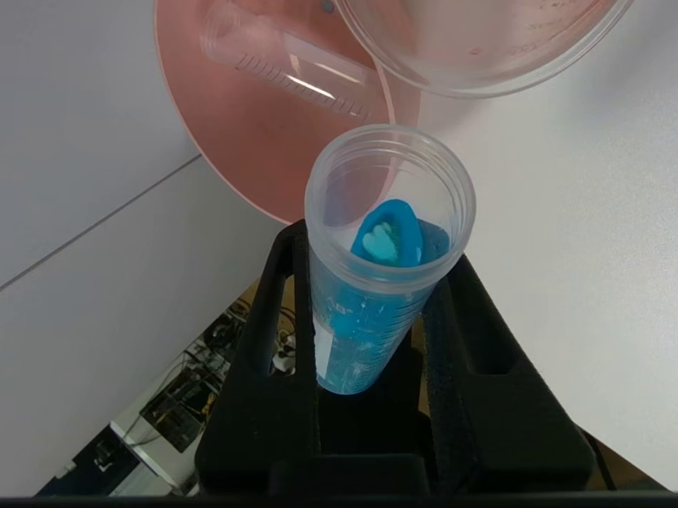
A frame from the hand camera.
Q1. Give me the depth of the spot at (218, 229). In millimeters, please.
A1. 563 mm

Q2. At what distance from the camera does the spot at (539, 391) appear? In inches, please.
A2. 2.9 in

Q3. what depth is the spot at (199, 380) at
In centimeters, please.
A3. 279.0 cm

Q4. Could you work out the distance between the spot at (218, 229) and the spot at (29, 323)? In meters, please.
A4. 0.239 m

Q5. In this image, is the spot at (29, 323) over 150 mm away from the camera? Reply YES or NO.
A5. YES

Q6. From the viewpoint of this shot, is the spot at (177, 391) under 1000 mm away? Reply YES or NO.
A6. NO

